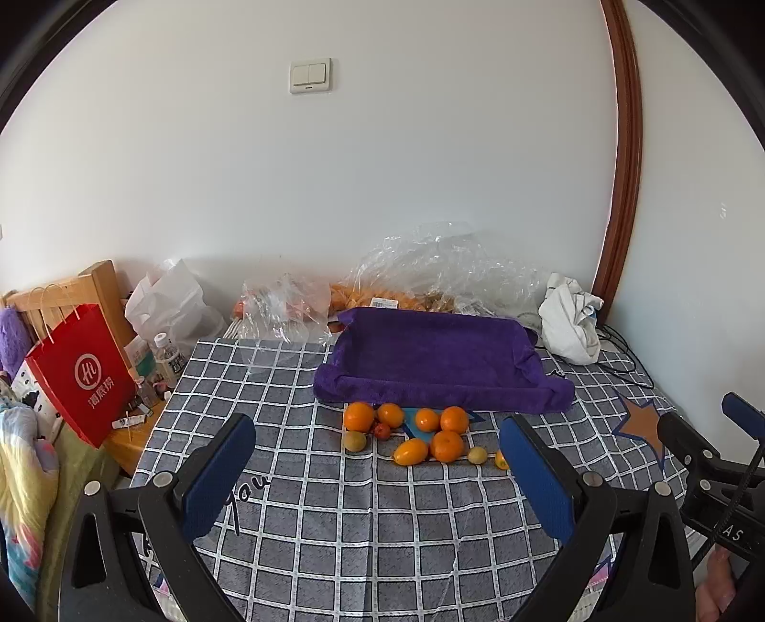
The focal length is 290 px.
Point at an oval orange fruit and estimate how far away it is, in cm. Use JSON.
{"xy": [410, 452], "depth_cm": 32.2}
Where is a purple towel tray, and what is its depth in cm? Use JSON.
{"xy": [433, 357], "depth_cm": 50.1}
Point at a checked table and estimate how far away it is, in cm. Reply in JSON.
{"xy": [364, 522], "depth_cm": 26.2}
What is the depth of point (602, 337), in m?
0.589
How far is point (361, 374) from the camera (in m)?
0.458
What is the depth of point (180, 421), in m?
0.347
